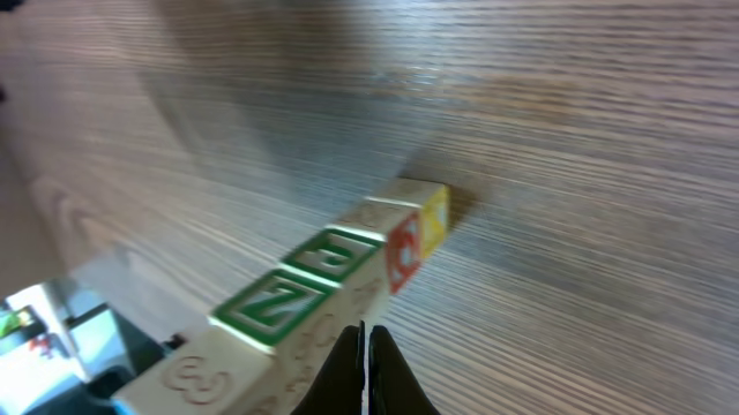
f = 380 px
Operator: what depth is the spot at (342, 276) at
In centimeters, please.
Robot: Roughly 12.6 cm from the viewpoint.
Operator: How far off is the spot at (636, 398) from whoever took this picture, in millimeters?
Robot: Somewhere near 174 mm.
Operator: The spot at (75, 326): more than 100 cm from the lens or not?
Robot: yes
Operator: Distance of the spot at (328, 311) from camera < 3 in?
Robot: no
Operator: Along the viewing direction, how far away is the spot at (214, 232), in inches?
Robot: About 13.2 in.
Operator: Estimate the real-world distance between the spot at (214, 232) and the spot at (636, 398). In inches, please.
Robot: About 12.4 in apart.
